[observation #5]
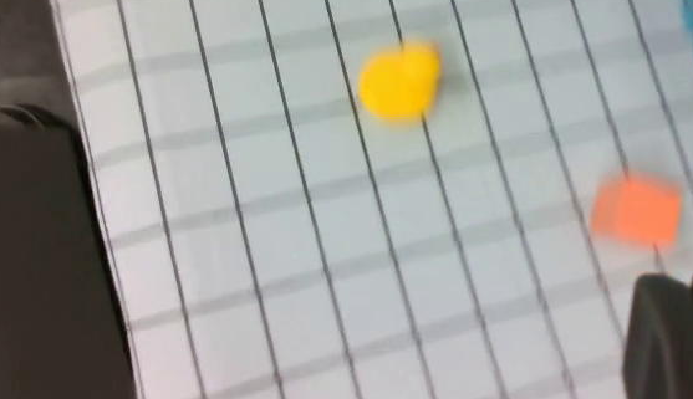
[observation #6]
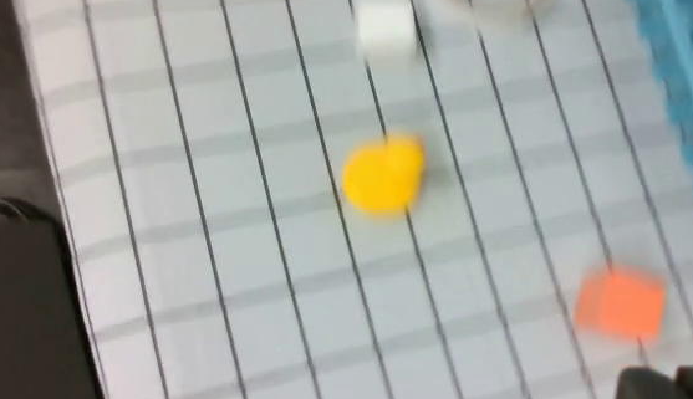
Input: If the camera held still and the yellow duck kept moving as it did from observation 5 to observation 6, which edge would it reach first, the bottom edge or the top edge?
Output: the bottom edge
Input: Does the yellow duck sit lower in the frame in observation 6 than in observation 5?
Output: yes
